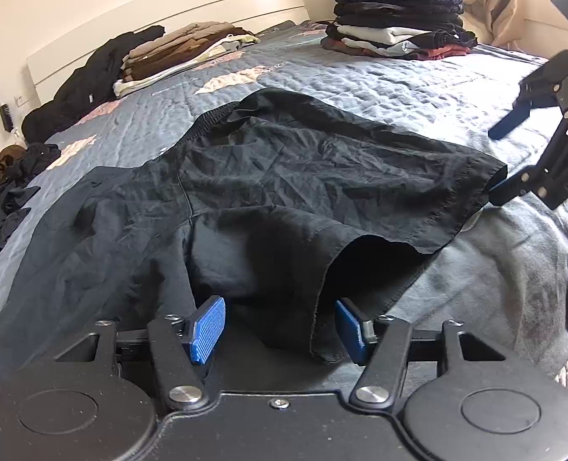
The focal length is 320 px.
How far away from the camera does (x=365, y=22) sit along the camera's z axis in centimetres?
66.1

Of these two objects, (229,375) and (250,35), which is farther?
(250,35)

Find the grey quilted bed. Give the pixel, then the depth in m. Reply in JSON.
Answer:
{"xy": [420, 86], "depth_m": 0.457}

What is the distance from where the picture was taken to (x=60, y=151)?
29.08 inches

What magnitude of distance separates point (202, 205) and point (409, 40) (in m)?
0.614

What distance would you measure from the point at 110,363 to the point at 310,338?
10.7 cm

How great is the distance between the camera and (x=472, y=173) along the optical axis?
0.741ft

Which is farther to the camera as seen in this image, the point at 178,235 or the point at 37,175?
the point at 37,175

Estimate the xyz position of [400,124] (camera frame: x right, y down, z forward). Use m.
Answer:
(0.151, -0.137, 0.377)

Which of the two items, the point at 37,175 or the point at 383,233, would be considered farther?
the point at 37,175

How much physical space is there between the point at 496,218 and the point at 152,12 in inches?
73.46

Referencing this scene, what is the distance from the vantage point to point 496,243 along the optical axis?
19.2 centimetres

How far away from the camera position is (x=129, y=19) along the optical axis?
131.3 centimetres

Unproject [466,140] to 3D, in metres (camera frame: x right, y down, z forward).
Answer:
(0.207, -0.101, 0.309)

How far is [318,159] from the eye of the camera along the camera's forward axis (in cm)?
32.5

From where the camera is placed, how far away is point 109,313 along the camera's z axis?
20.8 cm

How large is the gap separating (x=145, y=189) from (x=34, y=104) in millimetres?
1824

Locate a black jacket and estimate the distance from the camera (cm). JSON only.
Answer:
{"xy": [75, 94], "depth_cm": 108.7}

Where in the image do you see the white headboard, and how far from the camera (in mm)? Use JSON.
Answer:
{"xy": [169, 14], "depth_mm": 1380}

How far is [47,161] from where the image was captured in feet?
2.236
